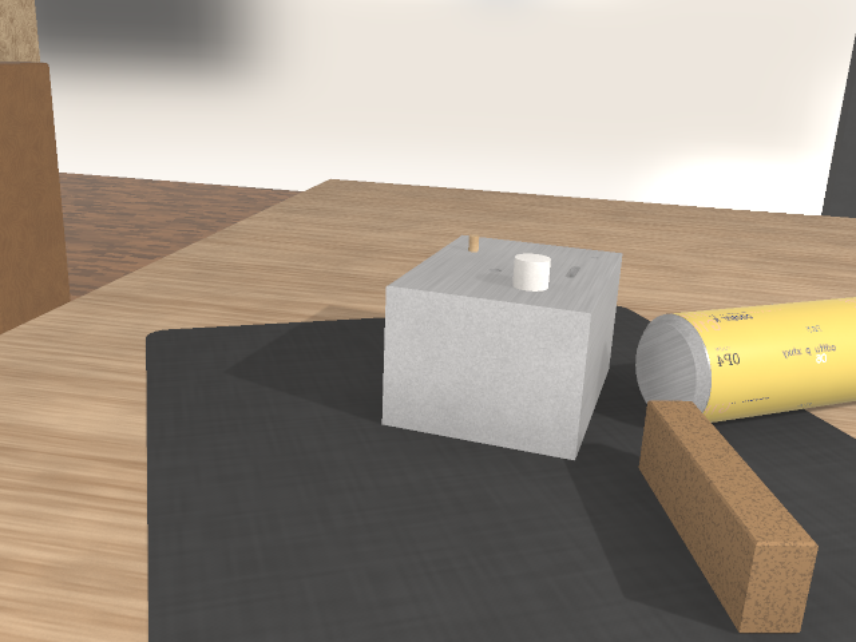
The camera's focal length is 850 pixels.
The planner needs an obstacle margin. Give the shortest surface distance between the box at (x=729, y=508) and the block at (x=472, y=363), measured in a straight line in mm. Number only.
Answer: 26
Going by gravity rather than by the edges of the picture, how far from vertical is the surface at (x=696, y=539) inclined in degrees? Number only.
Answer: 0
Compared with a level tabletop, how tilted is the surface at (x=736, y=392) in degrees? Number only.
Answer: 85
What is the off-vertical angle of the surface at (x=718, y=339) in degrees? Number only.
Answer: 51
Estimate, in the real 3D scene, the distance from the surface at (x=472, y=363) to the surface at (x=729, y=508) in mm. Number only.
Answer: 130
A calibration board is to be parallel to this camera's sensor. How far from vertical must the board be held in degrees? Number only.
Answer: 18
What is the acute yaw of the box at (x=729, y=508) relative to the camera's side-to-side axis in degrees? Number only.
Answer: 87
